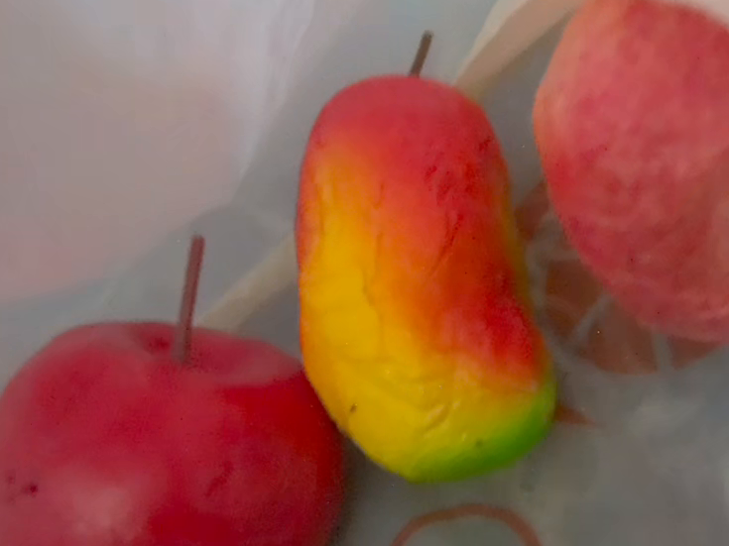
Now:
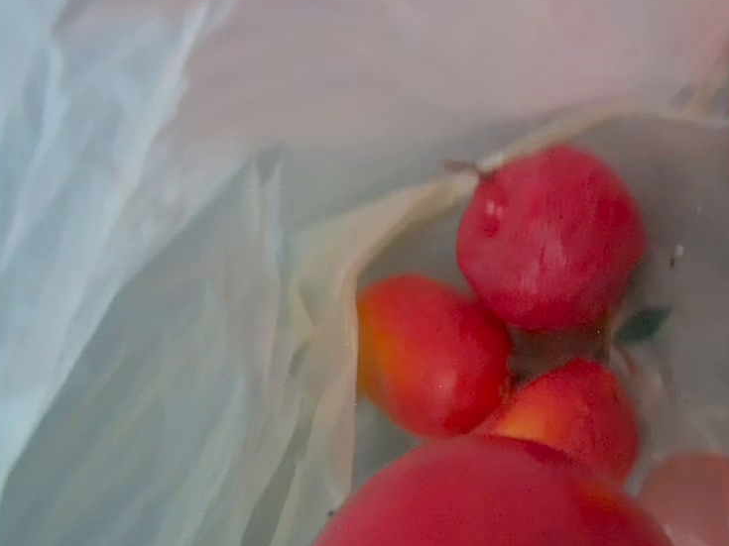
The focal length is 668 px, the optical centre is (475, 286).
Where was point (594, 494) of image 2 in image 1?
moved
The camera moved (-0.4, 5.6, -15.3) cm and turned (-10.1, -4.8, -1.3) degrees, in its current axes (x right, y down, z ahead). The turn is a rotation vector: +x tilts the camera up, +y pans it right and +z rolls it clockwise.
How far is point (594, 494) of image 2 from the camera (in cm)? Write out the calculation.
Match in image 1: it moved, so can't triangulate
Depth by eye ≈ 8.9 cm
